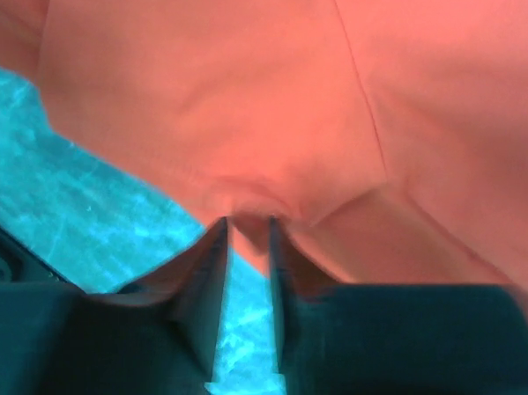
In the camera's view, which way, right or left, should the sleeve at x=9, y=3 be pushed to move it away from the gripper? left
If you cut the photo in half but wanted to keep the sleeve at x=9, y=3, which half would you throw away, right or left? right
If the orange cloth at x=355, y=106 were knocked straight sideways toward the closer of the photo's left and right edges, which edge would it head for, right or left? right
